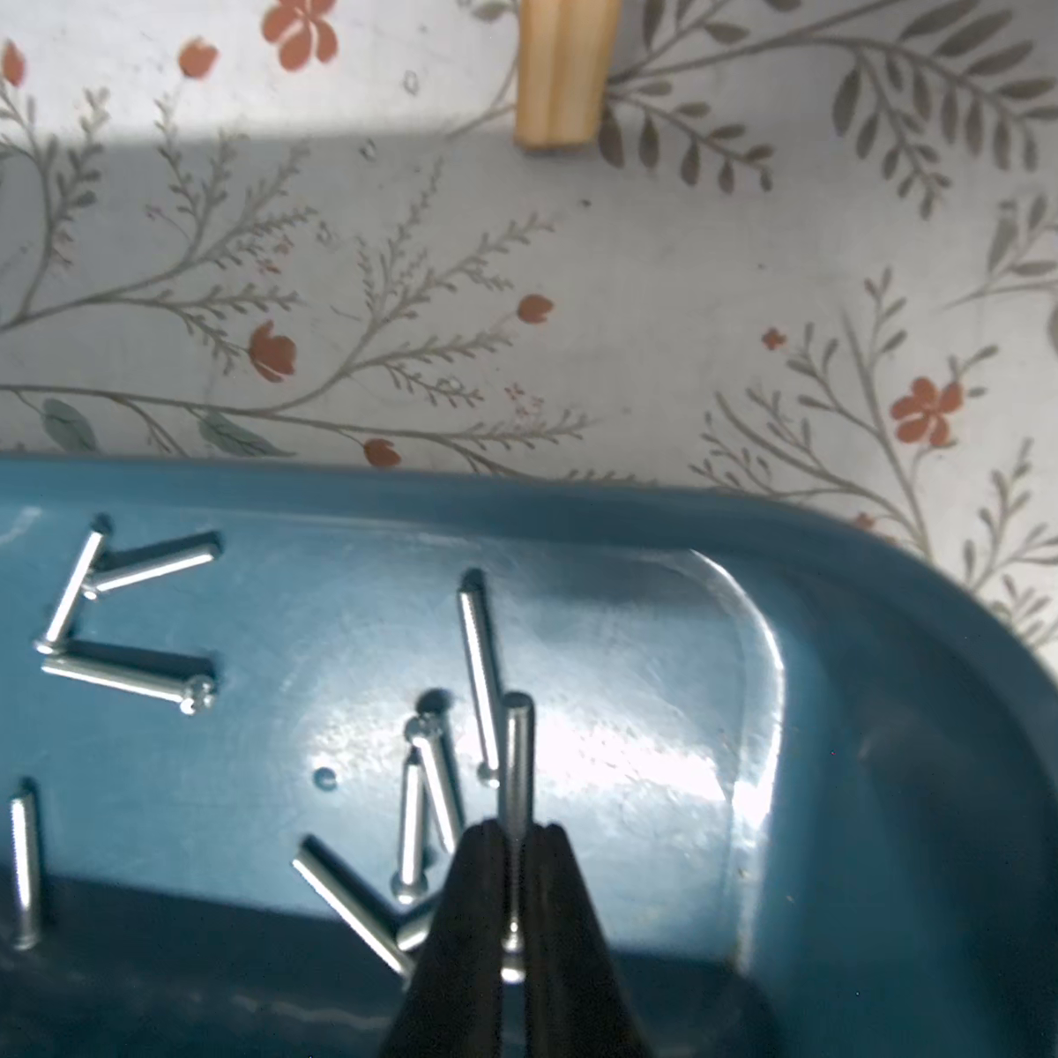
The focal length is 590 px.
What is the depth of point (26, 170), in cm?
13.4
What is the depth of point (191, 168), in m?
0.13
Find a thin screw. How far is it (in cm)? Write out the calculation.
Position in the image: (190, 692)
Edges: (44, 672), (214, 697)
Span in the image = √((214 - 44)² + (697 - 672)²) = 172 px
Real span ≈ 4.3 cm
Depth = focal length · real span / span in the image = 590 · 4.3 / 172 = 14.8 cm
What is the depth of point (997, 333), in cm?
11.5
